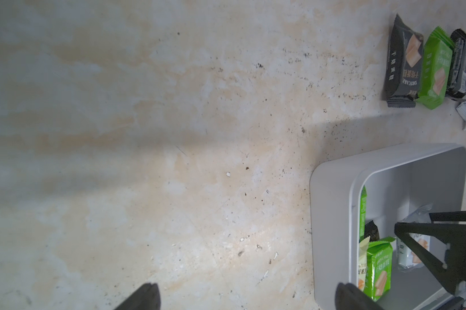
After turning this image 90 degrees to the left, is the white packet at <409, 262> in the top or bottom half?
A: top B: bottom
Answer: A
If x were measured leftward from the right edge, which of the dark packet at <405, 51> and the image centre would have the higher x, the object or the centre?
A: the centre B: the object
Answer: A
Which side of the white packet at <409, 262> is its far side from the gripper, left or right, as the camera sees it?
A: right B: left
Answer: A
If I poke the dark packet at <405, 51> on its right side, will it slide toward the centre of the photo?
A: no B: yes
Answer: B
